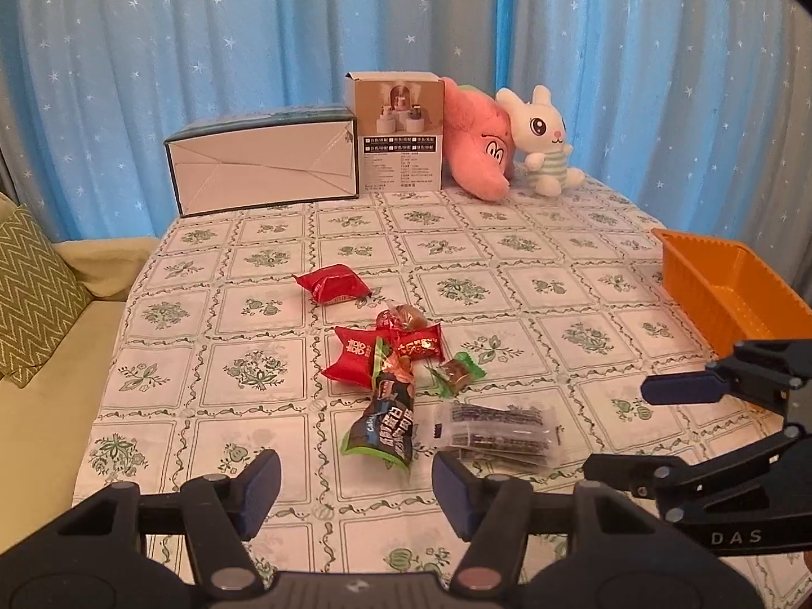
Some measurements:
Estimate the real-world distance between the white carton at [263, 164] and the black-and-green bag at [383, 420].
44.9 cm
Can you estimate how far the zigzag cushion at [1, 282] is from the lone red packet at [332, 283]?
94.6 cm
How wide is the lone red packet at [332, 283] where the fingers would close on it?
3.6 cm
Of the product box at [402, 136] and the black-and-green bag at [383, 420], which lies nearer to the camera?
the black-and-green bag
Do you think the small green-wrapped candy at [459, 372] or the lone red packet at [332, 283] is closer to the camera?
the small green-wrapped candy
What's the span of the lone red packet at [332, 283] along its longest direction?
5.6 cm
